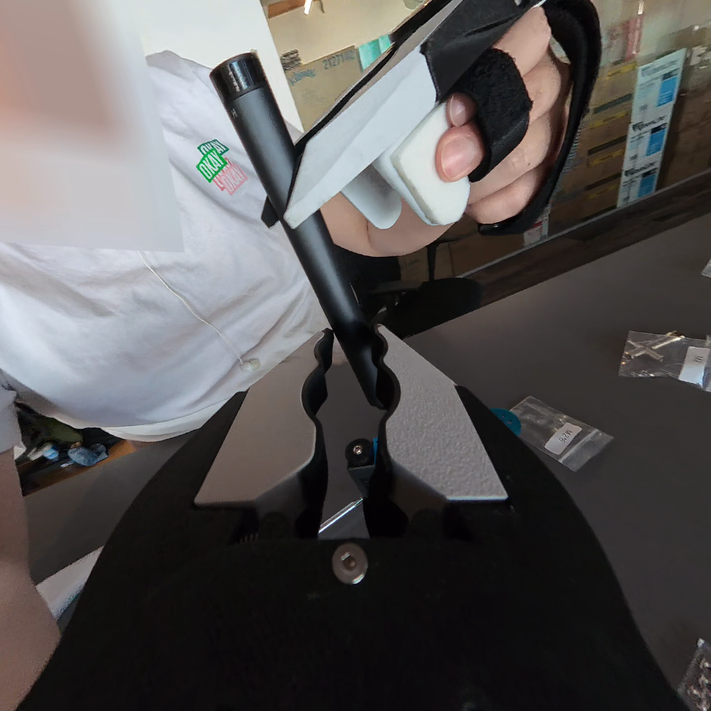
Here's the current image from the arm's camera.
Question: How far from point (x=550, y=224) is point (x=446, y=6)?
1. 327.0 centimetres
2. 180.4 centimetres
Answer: 1. 327.0 centimetres

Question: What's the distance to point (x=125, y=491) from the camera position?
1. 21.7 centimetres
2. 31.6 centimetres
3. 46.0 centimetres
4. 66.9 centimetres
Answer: 2. 31.6 centimetres

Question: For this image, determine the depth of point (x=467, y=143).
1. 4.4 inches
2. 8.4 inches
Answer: 1. 4.4 inches

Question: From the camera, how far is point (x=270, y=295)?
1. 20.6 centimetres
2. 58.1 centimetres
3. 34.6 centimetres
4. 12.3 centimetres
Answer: 3. 34.6 centimetres

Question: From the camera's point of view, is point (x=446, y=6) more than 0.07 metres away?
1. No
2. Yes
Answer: 2. Yes

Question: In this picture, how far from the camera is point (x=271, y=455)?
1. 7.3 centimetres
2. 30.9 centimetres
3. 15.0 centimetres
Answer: 1. 7.3 centimetres

